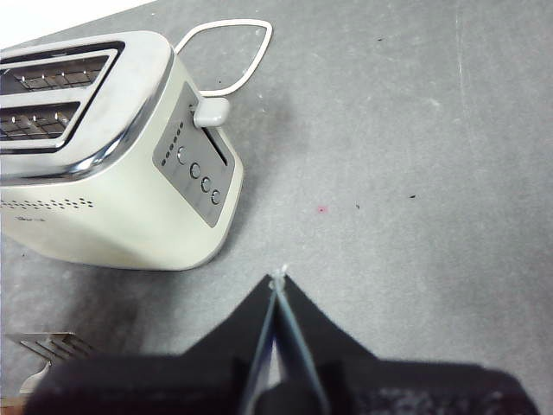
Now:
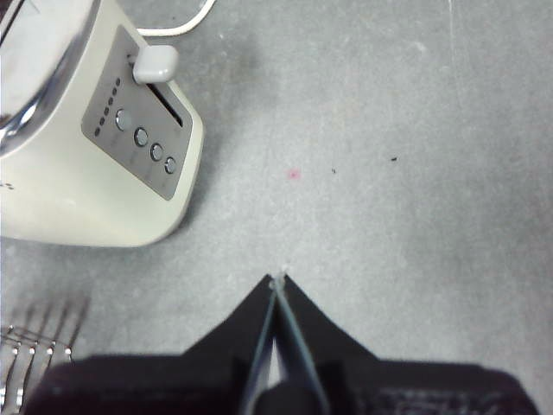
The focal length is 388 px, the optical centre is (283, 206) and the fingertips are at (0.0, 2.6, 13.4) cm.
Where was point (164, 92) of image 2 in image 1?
[214, 136]
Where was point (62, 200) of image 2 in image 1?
[128, 220]
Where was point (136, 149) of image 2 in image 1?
[191, 180]
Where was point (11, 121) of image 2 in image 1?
[99, 151]
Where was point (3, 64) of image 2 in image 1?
[98, 107]
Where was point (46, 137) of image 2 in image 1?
[125, 164]
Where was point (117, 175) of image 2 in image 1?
[174, 201]
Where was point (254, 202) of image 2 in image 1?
[286, 233]
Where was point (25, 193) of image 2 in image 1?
[100, 211]
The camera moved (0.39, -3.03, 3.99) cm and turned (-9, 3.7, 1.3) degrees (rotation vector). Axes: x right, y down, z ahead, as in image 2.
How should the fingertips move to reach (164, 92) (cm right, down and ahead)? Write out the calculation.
Same point in image 1: (214, 136)
Lens distortion: small
Corrected for the turn = (214, 136) rotated by (9, -3.7, -1.3) degrees = (182, 71)
Parallax in y = 71 - 92 = -21 px
Pixels from centre = 71 - 206 = -135 px
Depth = (focal length * move down - pixels from centre * move ahead) / parallax = (388 * (-3.03) - (-135) * 3.99) / (-21) = (-1175.64 - (-538.65)) / (-21) = -636.99 / (-21) = 30.3 cm
Right of the camera = (x - centre x) * depth / focal length = (164 - 283) * 30.3 / 388 = -9.3 cm
Down from the camera = (y - centre y) * depth / focal length = (92 - 206) * 30.3 / 388 = -8.9 cm
From the fingertips = (right, down, depth) - fingertips = (-9.3, -8.9, 30.3) - (0.0, 2.6, 13.4) = (-9.3, -11.5, 16.9) cm
Would closing now pinch that exact spot? no
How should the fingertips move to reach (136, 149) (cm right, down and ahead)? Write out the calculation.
Same point in image 1: (191, 180)
Lens distortion: small
Corrected for the turn = (191, 180) rotated by (9, -3.7, -1.3) degrees = (160, 119)
Parallax in y = 119 - 149 = -30 px
Pixels from centre = 119 - 206 = -87 px
Depth = (focal length * move down - pixels from centre * move ahead) / parallax = (388 * (-3.03) - (-87) * 3.99) / (-30) = (-1175.64 - (-347.13)) / (-30) = -828.51 / (-30) = 27.6 cm
Right of the camera = (x - centre x) * depth / focal length = (136 - 283) * 27.6 / 388 = -10.5 cm
Down from the camera = (y - centre y) * depth / focal length = (149 - 206) * 27.6 / 388 = -4.1 cm
From the fingertips = (right, down, depth) - fingertips = (-10.5, -4.1, 27.6) - (0.0, 2.6, 13.4) = (-10.5, -6.7, 14.2) cm
Would closing now pinch that exact spot? no
